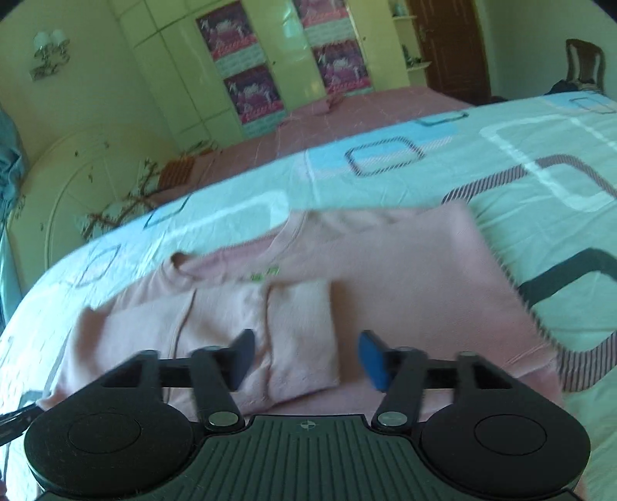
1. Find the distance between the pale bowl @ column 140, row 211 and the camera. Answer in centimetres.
I can't see the pale bowl here.
2. Point to a sleeve, then give the depth in centimetres.
column 301, row 336, 20.5 cm
3. Give a pixel on the collar, and its distance along the optical axis in centimetres.
column 186, row 262, 33.9 cm
